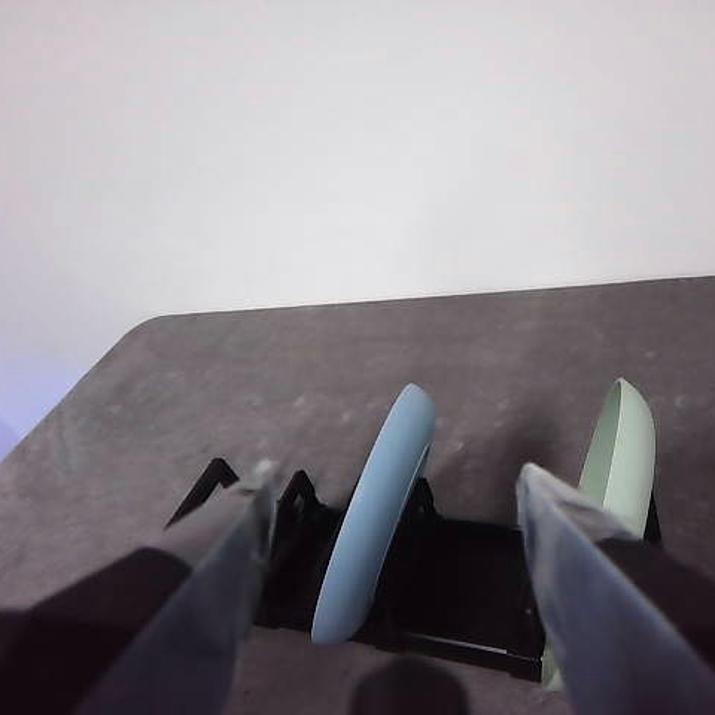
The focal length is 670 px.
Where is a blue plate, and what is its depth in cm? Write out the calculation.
Pixel: (374, 507)
Endpoints: (327, 642), (421, 389)
Span in the image = √((421 - 327)² + (642 - 389)²) = 270 px
Physical span ≈ 17.9 cm
Depth = focal length · physical span / span in the image = 670 · 17.9 / 270 = 44.4 cm
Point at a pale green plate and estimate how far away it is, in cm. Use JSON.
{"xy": [618, 449], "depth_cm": 35.7}
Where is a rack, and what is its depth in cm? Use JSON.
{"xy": [461, 581], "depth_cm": 54.0}
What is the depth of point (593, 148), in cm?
69.9
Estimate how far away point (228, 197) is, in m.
0.905
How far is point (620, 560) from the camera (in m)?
0.093
